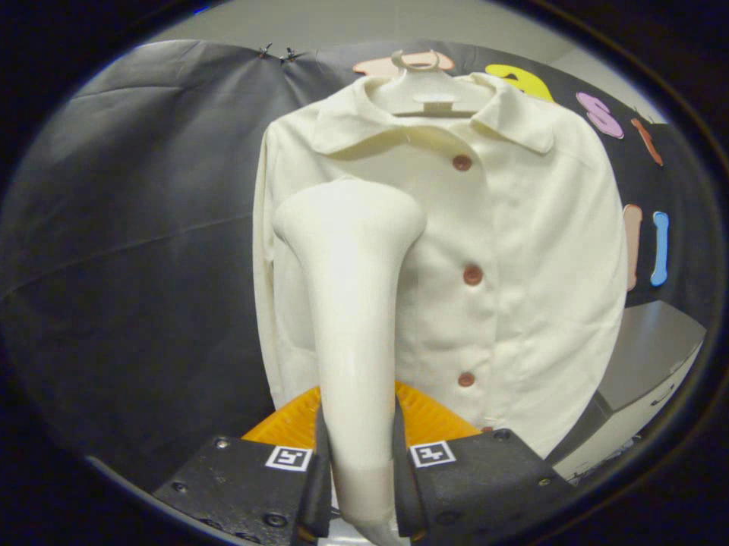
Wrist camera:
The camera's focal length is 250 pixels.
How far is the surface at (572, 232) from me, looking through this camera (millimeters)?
Around 166 mm.
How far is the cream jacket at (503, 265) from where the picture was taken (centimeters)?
Around 18.1 cm.
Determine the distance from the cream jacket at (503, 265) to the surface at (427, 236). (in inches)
Around 2.7 in.
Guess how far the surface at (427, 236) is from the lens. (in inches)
Around 7.7 in.
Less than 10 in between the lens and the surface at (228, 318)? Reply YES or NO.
NO.
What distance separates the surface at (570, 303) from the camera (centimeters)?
Around 17.0 cm.
